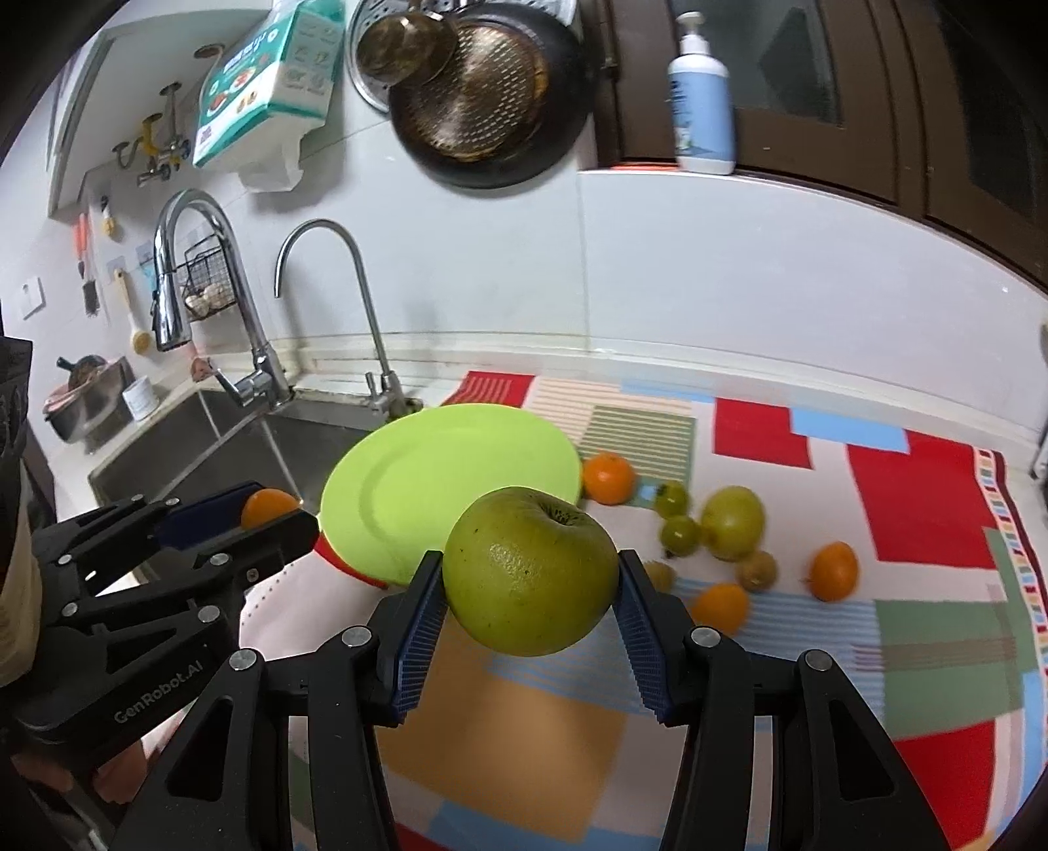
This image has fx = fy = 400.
Were the wrist camera rolled upside down about its lens axis, would the large orange near (835, 565) show up to the right or left of the big green apple-like fruit near (529, 565)?
left

Keeping the large orange near (835, 565) visible while masking the big green apple-like fruit near (529, 565), from which side of the image should a card slide in: left or right?
left

